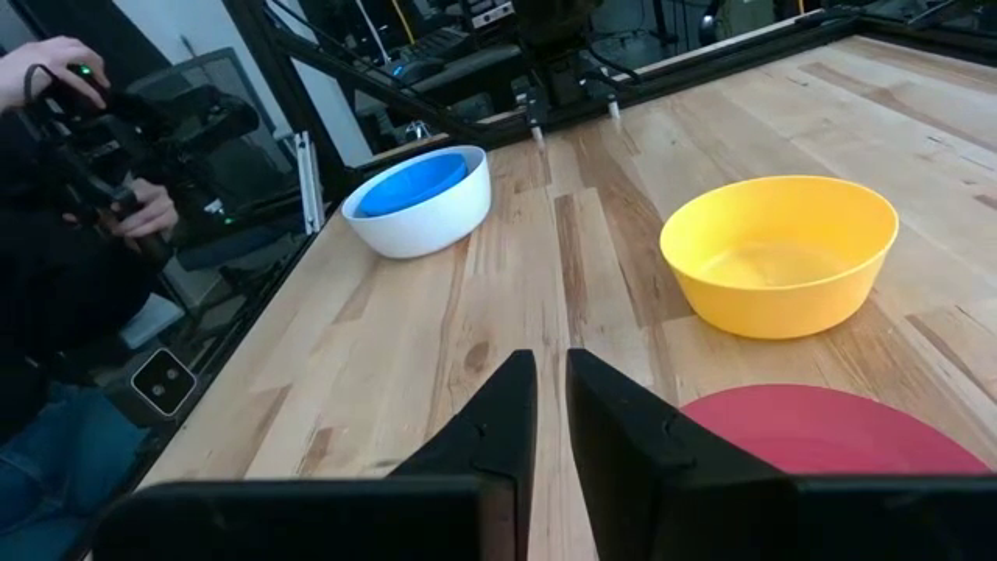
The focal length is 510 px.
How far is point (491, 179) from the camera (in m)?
0.627
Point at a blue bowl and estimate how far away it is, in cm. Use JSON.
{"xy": [407, 179], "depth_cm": 60.9}
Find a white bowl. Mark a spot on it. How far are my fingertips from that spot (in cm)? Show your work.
Where the fingertips would meet: pixel (562, 368), depth ≈ 10.9 cm
White bowl: pixel (416, 231), depth ≈ 48.7 cm
Forward = object depth - fingertip depth = 48.7 - 10.9 = 37.8 cm
Right of the fingertips ≈ -10.3 cm
Down from the fingertips ≈ -6.7 cm
Distance = √(forward² + right² + down²) = √(37.8² + (-10.3)² + (-6.7)²) = 39.7 cm
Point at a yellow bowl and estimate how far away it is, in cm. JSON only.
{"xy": [776, 242], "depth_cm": 34.0}
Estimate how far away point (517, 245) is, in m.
0.469
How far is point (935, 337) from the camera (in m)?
0.250
